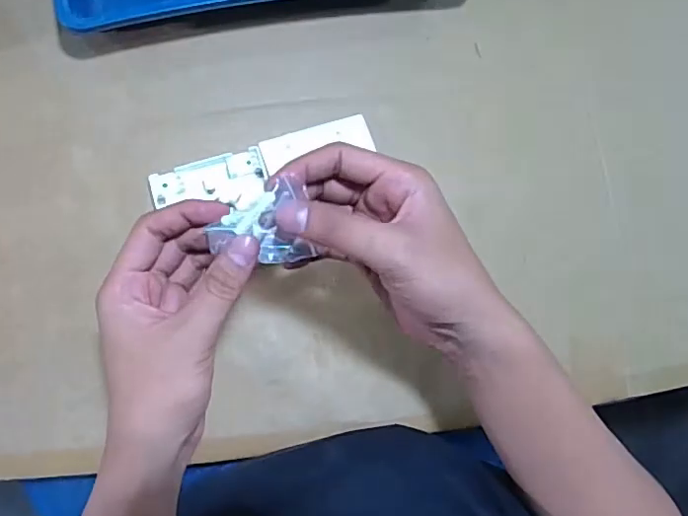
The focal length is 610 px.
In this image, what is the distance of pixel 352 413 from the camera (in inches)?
17.69

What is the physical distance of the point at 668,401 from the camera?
1.018 meters

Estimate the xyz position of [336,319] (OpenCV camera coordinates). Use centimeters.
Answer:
(-0.6, 4.7, 46.2)

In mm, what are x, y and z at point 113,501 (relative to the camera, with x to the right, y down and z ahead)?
(-124, 133, 297)

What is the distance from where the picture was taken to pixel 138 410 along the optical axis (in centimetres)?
29.8

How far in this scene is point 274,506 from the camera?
0.357 meters

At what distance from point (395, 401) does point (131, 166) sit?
0.274 metres

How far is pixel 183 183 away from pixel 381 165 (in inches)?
6.96

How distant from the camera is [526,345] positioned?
342 millimetres

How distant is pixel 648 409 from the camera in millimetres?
972

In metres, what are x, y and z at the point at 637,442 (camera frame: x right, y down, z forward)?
(0.543, 0.301, 0.970)

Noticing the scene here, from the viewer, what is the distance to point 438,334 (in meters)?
0.348

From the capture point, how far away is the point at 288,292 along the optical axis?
0.461 meters

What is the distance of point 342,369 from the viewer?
0.454 metres
